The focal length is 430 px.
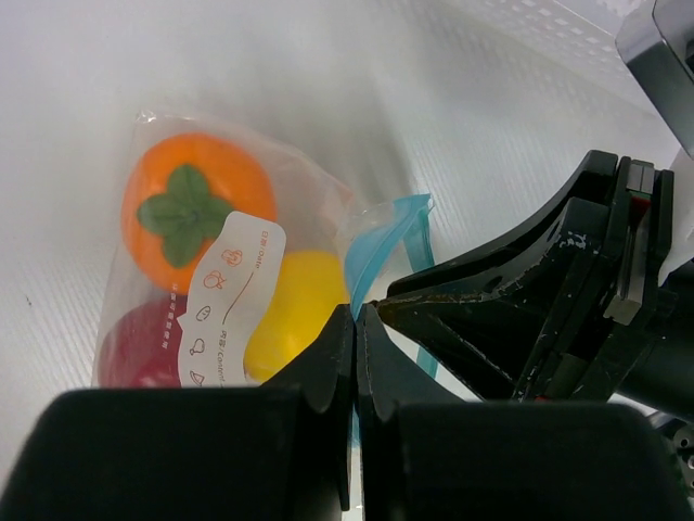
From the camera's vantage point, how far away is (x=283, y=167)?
0.886 ft

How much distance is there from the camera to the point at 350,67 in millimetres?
272

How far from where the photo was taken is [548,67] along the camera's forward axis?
0.979ft

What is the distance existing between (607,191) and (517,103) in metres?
0.174

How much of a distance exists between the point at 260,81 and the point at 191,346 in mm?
167

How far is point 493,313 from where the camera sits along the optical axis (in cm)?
16.3

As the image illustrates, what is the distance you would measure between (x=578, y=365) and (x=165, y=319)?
0.186 metres

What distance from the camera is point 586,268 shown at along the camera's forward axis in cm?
12.5

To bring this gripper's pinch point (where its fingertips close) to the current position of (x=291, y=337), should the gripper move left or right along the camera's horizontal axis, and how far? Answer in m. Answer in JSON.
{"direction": "left", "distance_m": 0.031}

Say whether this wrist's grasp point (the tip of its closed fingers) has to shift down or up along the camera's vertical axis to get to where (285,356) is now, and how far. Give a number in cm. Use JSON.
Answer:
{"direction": "down", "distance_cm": 2.8}

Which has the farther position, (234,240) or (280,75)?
(280,75)

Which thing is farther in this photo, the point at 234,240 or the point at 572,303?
the point at 234,240

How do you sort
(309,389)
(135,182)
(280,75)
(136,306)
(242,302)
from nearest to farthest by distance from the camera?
(309,389), (242,302), (135,182), (136,306), (280,75)

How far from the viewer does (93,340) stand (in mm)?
261

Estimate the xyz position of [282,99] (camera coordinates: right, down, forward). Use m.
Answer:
(-0.044, -0.102, 0.266)

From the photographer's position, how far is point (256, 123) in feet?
0.868

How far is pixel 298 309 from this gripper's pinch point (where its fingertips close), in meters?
0.070

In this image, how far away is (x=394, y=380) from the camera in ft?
0.267

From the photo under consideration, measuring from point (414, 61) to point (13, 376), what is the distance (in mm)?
320

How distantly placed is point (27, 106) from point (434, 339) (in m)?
0.259

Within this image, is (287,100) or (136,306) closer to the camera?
(136,306)

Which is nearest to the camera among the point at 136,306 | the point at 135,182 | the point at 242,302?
the point at 242,302

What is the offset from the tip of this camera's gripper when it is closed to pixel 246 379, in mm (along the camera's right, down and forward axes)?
(-52, 38, 56)

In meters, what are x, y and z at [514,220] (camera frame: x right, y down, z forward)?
(0.118, -0.029, 0.308)

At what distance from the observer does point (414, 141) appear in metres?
0.286

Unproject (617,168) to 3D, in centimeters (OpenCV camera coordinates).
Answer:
(9.5, -3.3, 15.0)

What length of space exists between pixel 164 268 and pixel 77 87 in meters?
0.127
